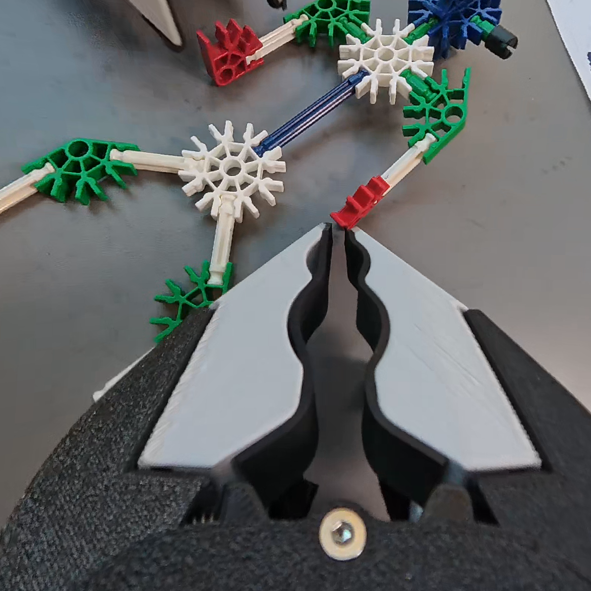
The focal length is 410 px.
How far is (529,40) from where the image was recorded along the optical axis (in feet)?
0.58

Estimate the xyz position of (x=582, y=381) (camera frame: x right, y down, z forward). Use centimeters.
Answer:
(11.7, 3.4, 15.3)

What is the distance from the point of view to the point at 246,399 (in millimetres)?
77

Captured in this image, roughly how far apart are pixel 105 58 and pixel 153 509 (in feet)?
0.55

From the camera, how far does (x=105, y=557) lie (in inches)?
2.29

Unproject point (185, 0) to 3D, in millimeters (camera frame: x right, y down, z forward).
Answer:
(-44, -124, 170)

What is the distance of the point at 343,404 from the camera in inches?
5.81

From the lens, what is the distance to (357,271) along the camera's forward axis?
0.12 meters

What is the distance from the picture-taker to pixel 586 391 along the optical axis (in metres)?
0.15

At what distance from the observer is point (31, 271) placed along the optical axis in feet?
0.49

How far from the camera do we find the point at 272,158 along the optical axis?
5.98 inches

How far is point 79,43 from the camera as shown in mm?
164

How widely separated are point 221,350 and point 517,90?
7.13 inches

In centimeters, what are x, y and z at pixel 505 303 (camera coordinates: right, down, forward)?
(8.7, 0.3, 15.6)
